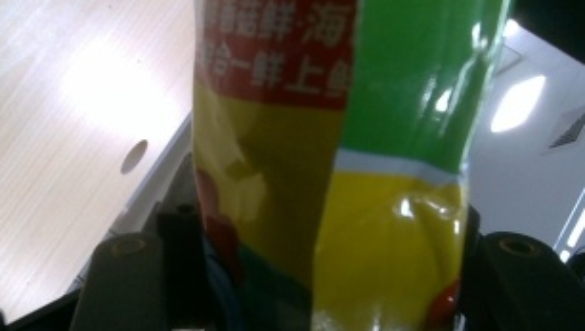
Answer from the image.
Operator: Depth of the pouch at (333, 157) from the viewer (mm)? Leave out the unit.
Robot: 57
Operator: In this image, which is closer: the point at (167, 87) or the point at (496, 217)?
Robot: point at (167, 87)
Operator: Camera-to-point at (329, 253) range (mm)? Leave out the unit.
Robot: 61
Operator: The point at (86, 14) vs the point at (568, 280): how much deeper into the scene is the first (mm)? Leave out the unit.
Robot: 200
Operator: The point at (31, 217) is how far from the camera (mm)? Leave out the unit.
Robot: 360
Operator: Please compute the straight-line distance between the point at (31, 217) and the pouch at (333, 157). (Unit: mm) Leave out the unit.
Robot: 391
